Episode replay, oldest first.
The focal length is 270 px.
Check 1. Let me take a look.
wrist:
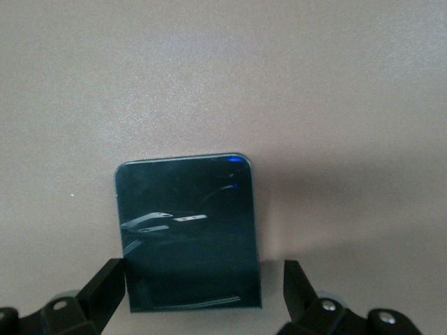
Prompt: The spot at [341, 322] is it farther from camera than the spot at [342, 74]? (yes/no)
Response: No.

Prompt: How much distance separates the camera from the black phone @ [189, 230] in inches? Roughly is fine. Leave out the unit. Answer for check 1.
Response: 6

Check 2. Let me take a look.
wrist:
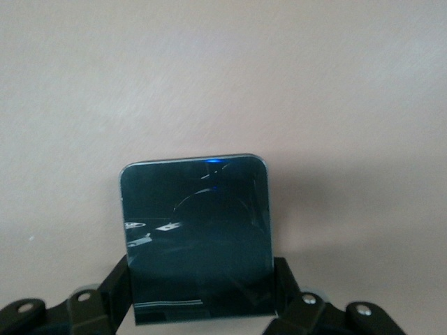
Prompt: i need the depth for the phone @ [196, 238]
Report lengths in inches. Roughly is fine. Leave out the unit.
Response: 5

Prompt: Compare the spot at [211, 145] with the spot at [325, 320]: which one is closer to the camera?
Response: spot at [325, 320]

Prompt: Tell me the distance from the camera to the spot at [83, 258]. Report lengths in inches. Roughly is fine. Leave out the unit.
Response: 6

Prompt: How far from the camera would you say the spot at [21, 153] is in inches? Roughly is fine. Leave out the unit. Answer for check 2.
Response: 6

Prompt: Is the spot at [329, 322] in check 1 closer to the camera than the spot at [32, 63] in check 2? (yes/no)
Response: Yes.

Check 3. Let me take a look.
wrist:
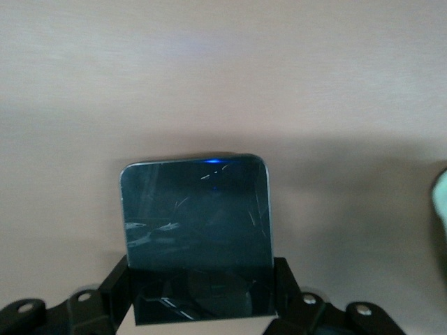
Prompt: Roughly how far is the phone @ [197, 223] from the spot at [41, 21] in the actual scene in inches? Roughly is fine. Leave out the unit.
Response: 5

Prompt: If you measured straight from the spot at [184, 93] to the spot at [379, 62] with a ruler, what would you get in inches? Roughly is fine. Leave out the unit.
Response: 4

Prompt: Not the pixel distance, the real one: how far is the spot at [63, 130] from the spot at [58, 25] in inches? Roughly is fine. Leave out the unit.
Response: 2

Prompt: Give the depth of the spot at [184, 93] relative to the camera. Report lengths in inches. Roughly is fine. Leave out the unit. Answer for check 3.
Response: 6

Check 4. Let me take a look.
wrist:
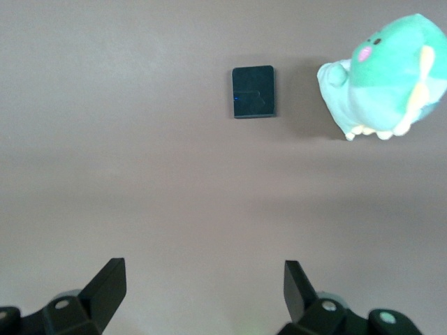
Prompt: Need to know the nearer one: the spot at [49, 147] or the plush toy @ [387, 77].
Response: plush toy @ [387, 77]

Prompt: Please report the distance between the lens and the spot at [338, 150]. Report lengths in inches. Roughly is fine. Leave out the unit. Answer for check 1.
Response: 6

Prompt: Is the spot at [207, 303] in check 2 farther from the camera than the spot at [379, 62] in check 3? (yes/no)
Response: No.

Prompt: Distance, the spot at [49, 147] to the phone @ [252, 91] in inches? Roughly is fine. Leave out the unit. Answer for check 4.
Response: 16

